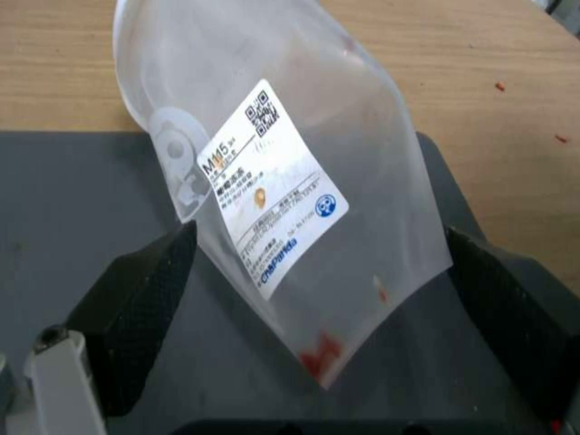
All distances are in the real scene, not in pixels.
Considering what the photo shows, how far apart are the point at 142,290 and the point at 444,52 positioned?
32.0cm

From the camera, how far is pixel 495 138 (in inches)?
8.86

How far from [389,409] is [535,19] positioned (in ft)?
1.501

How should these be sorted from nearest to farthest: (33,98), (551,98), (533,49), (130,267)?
(130,267) < (33,98) < (551,98) < (533,49)

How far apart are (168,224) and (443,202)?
159 mm

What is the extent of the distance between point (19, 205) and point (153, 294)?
105 millimetres

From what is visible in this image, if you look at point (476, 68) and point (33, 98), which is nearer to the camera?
point (33, 98)

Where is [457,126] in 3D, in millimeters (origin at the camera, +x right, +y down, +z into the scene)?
(132, -55, 228)

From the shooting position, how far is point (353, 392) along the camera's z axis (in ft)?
0.392

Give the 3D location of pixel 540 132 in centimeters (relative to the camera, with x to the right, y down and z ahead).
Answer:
(20.6, -5.4, 23.9)

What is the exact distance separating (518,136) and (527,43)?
16.9 cm

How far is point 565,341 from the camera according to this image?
0.068m

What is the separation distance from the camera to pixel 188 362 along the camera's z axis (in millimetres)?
116

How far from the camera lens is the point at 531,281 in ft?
0.267

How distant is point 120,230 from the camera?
14.1 centimetres

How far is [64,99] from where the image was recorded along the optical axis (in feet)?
0.592

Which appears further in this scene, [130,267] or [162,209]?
[162,209]

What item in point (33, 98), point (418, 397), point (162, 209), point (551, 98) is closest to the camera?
point (418, 397)

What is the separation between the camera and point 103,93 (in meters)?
0.188

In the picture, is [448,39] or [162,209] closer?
[162,209]

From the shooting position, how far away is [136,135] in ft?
0.570

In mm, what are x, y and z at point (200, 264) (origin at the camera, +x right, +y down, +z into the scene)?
(-42, 16, 138)

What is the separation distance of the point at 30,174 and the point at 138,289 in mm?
118
